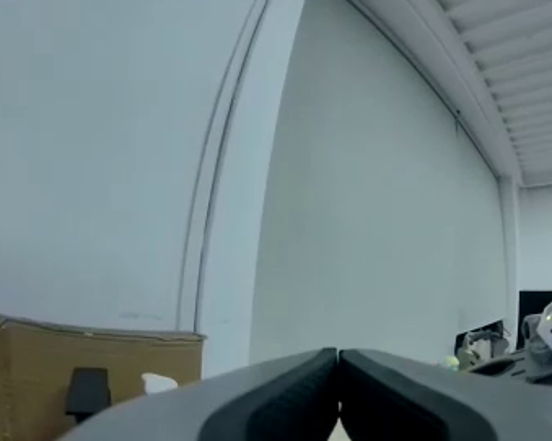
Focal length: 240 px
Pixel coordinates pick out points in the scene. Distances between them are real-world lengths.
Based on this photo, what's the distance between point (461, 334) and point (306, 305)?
64.0 in
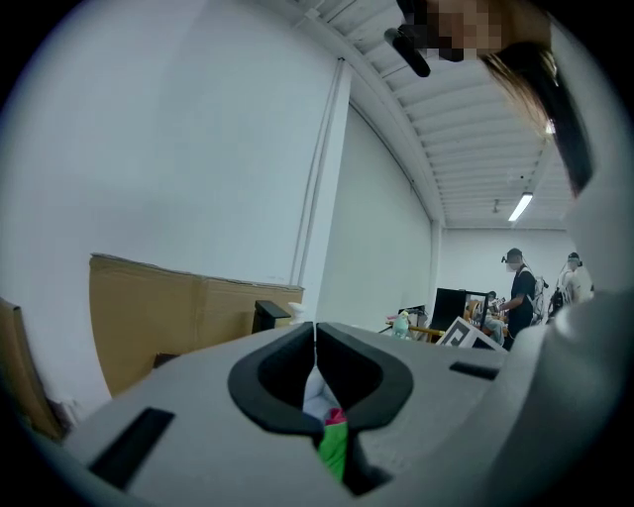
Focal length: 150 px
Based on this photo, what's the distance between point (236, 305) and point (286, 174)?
17.9 in
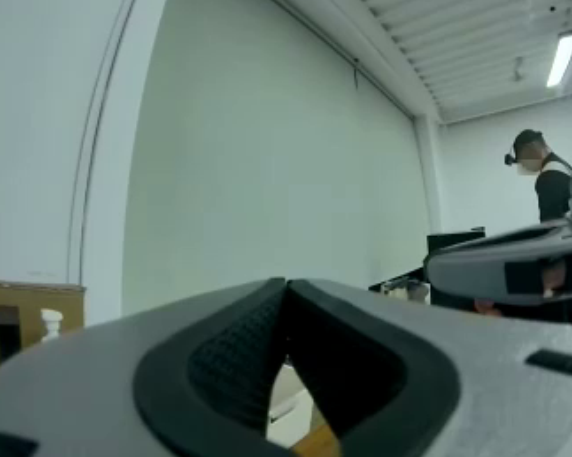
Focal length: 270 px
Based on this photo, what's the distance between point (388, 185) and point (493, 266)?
101.6 in
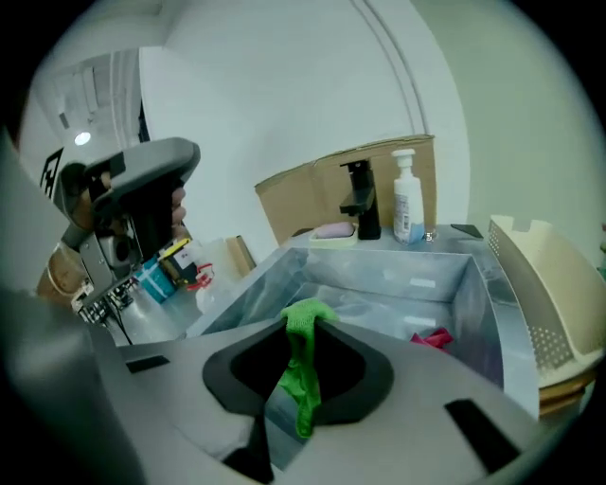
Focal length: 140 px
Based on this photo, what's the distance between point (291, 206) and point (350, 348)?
19.8 in
